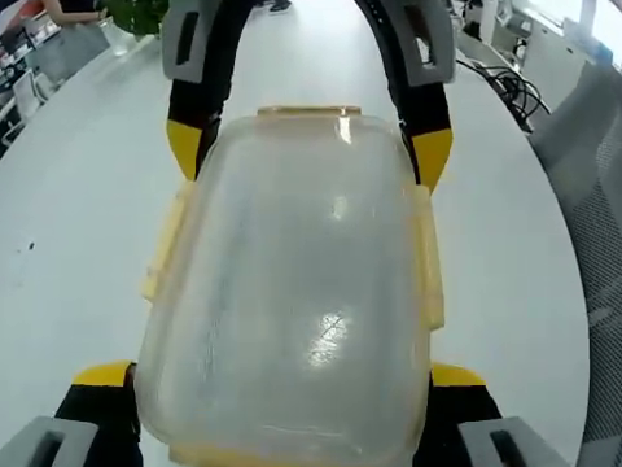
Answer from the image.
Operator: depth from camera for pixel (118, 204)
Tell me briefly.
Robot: Along the camera's viewing axis, pixel (118, 204) is 0.232 meters out.
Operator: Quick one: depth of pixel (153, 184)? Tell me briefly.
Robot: The estimated depth of pixel (153, 184) from the camera is 0.237 meters.
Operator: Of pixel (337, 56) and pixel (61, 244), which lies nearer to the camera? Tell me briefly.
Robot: Between pixel (337, 56) and pixel (61, 244), the one closer to the camera is pixel (61, 244).
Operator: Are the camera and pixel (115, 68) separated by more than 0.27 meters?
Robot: Yes
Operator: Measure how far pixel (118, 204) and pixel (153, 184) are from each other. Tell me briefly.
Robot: Going straight from pixel (118, 204) to pixel (153, 184) covers 0.046 meters.
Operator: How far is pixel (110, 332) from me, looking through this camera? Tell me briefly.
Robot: Looking through the camera, pixel (110, 332) is about 0.164 meters away.
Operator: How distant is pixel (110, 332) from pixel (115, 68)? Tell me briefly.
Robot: The real-world distance between pixel (115, 68) and pixel (110, 332) is approximately 0.763 meters.
